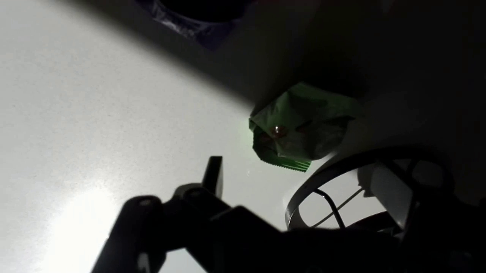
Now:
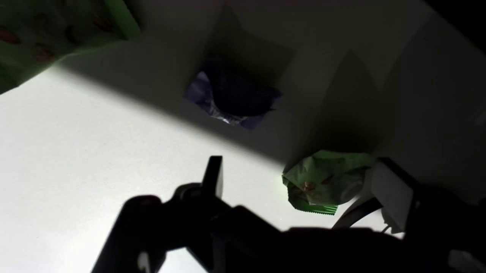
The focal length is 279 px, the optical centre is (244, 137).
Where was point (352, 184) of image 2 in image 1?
[331, 136]
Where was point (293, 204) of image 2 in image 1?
[259, 154]
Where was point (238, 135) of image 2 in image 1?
[196, 58]
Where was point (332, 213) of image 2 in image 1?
[304, 169]
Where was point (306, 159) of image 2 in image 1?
[280, 97]
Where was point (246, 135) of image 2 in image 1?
[206, 59]
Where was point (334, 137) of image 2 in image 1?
[317, 76]
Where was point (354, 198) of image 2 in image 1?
[331, 154]
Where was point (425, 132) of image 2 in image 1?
[425, 81]
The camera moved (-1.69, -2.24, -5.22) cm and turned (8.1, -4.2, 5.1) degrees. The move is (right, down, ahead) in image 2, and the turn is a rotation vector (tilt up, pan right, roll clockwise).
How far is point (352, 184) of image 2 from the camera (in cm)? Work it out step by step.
Same point in image 1: (331, 136)
Lens distortion: small
Corrected for the turn = (331, 136) rotated by (-8.1, 4.2, -5.1) degrees = (356, 167)
Disparity in y = 167 − 184 = -17 px
Pixels from centre = 167 − 137 = 30 px
Depth = (focal length × move down − pixels from centre × move ahead) ÷ disparity = (279 × (-2.24) − 30 × (-5.22)) ÷ (-17) = (-624.96 − (-156.6)) ÷ (-17) = -468.36 ÷ (-17) = 27.6 cm
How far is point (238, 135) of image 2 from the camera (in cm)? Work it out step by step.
Same point in image 1: (196, 58)
Lens distortion: small
Corrected for the turn = (196, 58) rotated by (-8.1, 4.2, -5.1) degrees = (213, 103)
Disparity in y = 103 − 135 = -32 px
Pixels from centre = 103 − 137 = -34 px
Depth = (focal length × move down − pixels from centre × move ahead) ÷ disparity = (279 × (-2.24) − (-34) × (-5.22)) ÷ (-32) = (-624.96 − 177.48) ÷ (-32) = -802.44 ÷ (-32) = 25.1 cm
